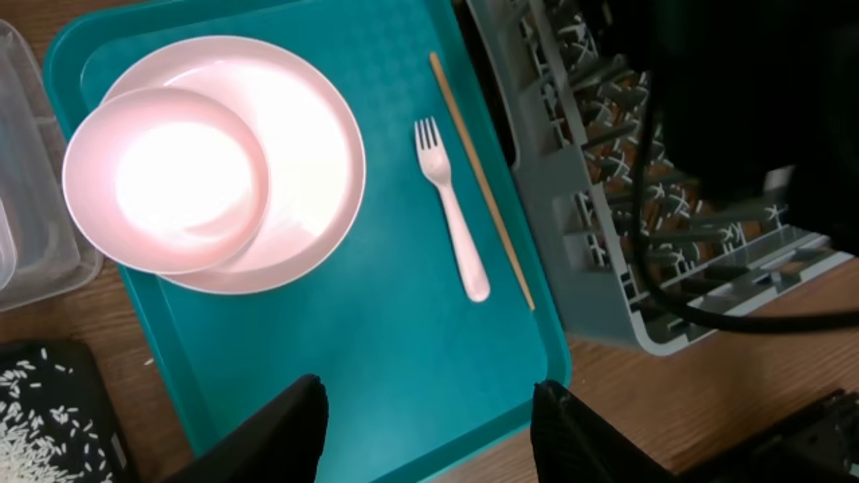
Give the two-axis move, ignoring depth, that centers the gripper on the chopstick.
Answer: 0.3 cm to the right, 5.2 cm up
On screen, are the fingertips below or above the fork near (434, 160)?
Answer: below
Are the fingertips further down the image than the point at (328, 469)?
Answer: no
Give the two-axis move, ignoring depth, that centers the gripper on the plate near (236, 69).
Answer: 14.4 cm to the left, 4.6 cm up
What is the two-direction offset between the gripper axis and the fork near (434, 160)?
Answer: 0.3 cm to the right, 2.7 cm down
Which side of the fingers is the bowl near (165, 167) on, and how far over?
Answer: 18.9 cm to the left
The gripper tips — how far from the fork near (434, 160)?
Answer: 28.8 cm
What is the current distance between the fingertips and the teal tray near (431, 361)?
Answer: 28.0 cm
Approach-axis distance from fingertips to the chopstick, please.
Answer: 33.2 cm
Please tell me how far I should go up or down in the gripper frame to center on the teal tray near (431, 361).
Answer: 18.0 cm down
